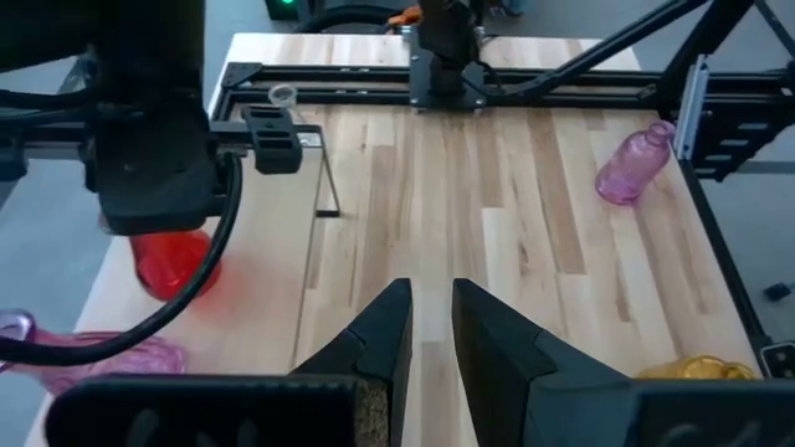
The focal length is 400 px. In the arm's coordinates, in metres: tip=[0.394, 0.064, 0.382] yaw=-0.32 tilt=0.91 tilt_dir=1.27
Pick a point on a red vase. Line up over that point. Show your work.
Red vase: at (169, 253)
Spot straight below the gripper: (422, 432)
Error right in the picture ≈ -0.207 m
Error up in the picture ≈ 0.115 m
Picture right, in the arm's axes = (cos(yaw), sin(yaw)) = (cos(-0.32), sin(-0.32)) = (0.949, -0.315)
Picture up, in the arm's axes = (-sin(yaw), cos(yaw)) = (0.315, 0.949)
Move = error right × picture right + error up × picture up = -0.207 × (0.949, -0.315) + 0.115 × (0.315, 0.949) = (-0.160, 0.174) m
New position = tip + move = (0.394, 0.064) + (-0.160, 0.174) = (0.234, 0.238) m
Distance to move = √((-0.160)² + 0.174²) = 0.236 m
Lined up before the move (within 0.02 m)? 0.236 ≥ 0.02, so no
